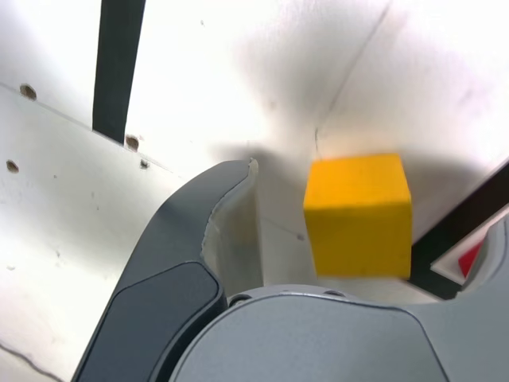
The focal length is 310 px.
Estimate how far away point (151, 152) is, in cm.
17.7
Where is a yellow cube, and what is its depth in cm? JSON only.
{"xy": [358, 203], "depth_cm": 11.7}
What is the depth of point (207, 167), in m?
0.173
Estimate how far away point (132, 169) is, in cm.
18.7
